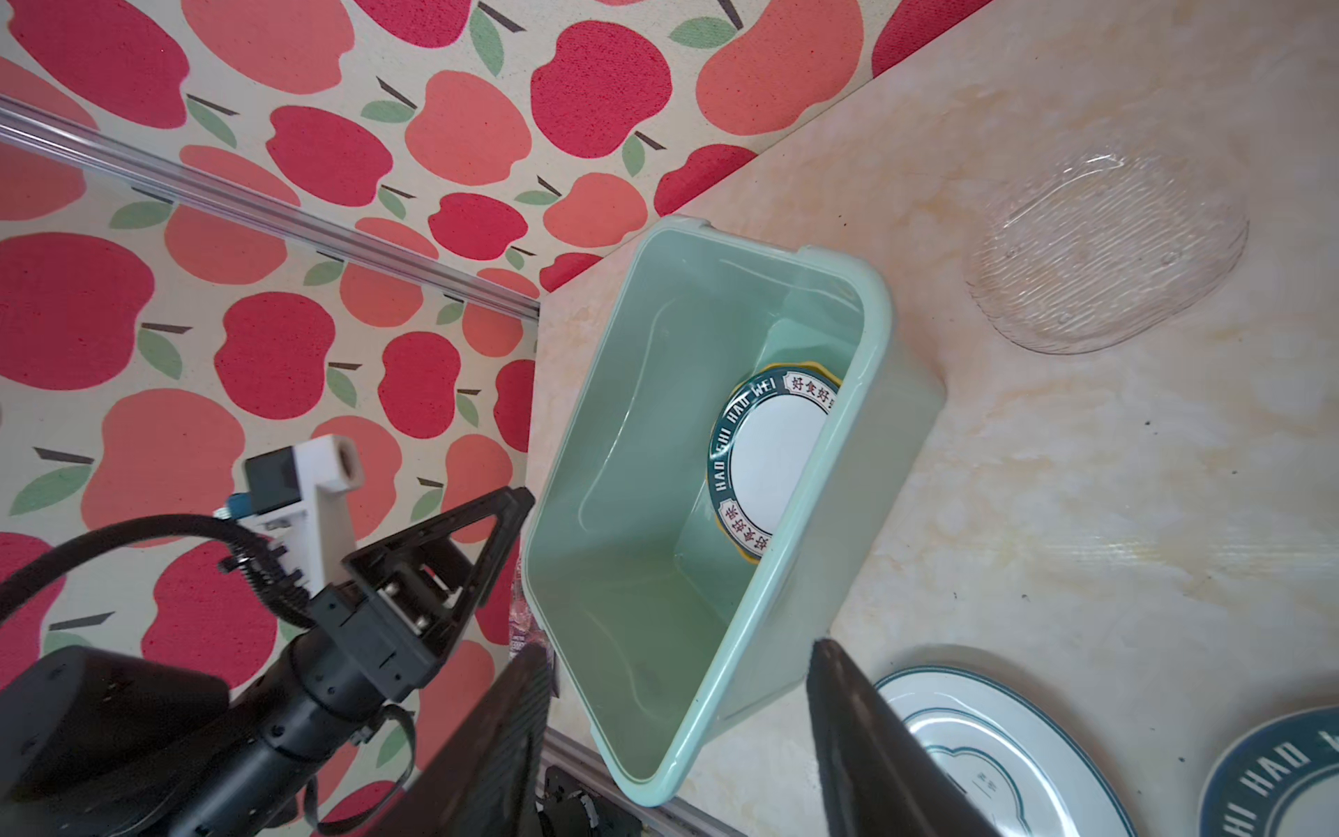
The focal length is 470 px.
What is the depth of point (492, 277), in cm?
92.1
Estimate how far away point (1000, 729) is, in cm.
32.5
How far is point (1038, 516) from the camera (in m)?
0.336
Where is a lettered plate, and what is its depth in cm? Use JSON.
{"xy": [1011, 759], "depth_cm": 32.0}
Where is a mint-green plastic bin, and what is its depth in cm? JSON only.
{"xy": [685, 632], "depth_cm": 47.7}
